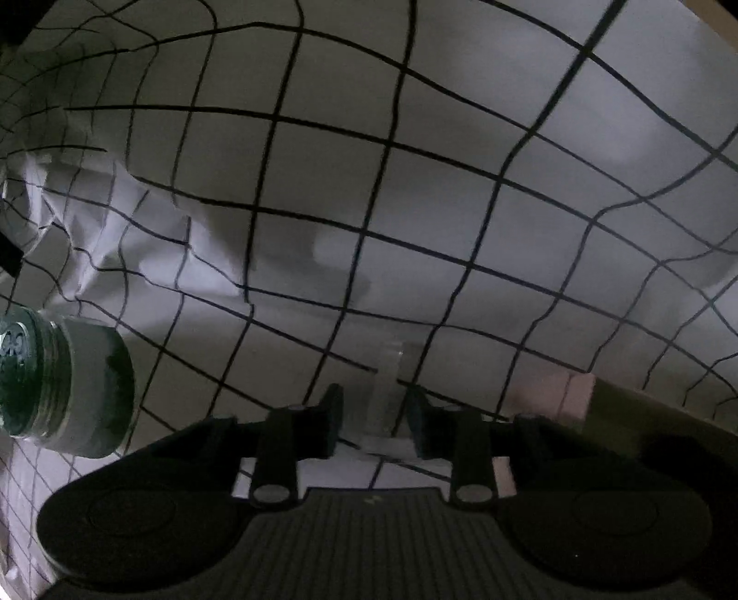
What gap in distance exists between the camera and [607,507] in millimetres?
45

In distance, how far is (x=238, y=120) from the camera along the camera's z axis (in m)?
0.14

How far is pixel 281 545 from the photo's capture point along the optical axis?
1.72 inches

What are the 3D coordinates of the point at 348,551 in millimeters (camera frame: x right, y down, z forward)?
(-4, 36, 44)

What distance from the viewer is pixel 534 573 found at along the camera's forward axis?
3.6 cm

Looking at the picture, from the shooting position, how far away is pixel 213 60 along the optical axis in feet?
0.40

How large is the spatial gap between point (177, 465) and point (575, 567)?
7.6cm

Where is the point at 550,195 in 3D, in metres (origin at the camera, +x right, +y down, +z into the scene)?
(0.079, -0.053, 0.132)

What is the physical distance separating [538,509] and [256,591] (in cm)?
4.7

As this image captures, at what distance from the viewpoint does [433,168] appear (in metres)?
0.14

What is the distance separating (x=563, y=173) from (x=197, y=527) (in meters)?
0.16

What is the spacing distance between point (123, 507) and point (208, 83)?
17.8 centimetres

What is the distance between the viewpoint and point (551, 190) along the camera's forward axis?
0.424 ft

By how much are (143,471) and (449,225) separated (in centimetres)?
14.4

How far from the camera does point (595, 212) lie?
0.422 feet

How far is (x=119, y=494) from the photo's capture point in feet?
0.15

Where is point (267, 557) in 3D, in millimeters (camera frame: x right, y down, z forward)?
(-16, 37, 41)
